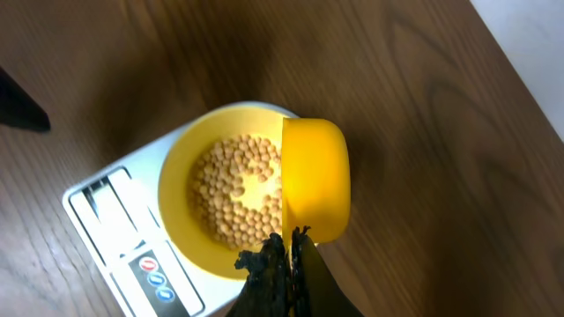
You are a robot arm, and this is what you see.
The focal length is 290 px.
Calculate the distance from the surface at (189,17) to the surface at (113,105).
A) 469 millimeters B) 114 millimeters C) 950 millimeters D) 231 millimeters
B
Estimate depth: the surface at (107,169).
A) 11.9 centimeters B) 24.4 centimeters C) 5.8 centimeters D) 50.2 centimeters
B
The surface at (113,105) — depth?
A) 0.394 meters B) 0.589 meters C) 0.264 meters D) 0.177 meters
C
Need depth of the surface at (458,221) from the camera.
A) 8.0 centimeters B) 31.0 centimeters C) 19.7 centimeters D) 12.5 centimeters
B
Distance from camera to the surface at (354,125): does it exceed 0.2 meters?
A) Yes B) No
A
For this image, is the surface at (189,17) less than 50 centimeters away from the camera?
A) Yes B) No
A
